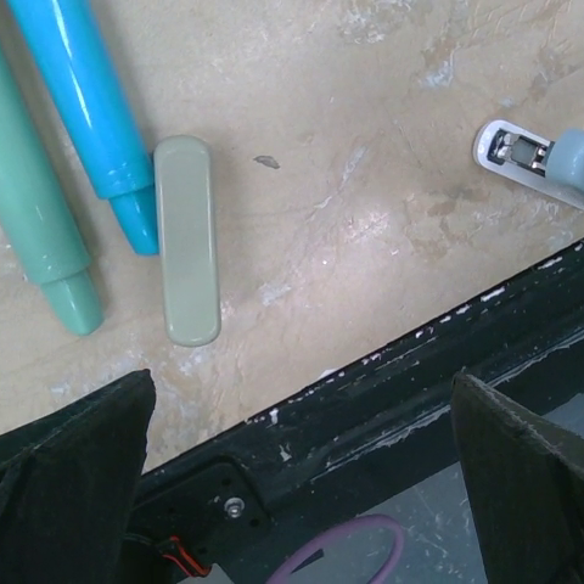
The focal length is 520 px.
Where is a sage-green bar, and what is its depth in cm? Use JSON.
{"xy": [187, 237], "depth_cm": 25.6}
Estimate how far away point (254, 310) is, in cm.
32.3
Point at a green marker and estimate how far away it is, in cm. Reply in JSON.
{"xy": [1, 158], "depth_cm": 24.1}
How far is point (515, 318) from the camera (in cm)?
36.3
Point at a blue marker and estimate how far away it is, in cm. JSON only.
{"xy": [86, 110], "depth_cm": 24.2}
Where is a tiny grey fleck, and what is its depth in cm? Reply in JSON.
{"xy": [267, 159], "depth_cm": 29.7}
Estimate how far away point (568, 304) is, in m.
0.37
